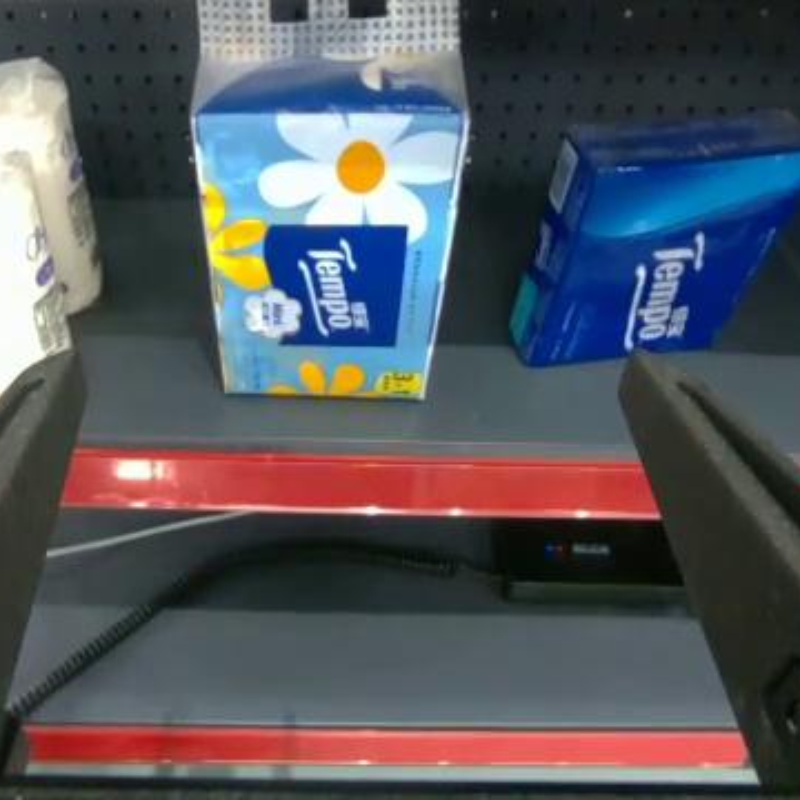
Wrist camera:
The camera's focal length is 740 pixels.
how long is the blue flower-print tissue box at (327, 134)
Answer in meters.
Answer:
0.199 meters.
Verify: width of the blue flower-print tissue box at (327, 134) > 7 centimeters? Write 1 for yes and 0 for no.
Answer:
1
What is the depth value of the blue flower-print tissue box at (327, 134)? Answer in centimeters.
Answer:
35.3 centimeters.
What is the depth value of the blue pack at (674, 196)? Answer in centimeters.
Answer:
41.5 centimeters.
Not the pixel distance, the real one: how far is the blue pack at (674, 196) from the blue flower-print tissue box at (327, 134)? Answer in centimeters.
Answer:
20.8 centimeters.
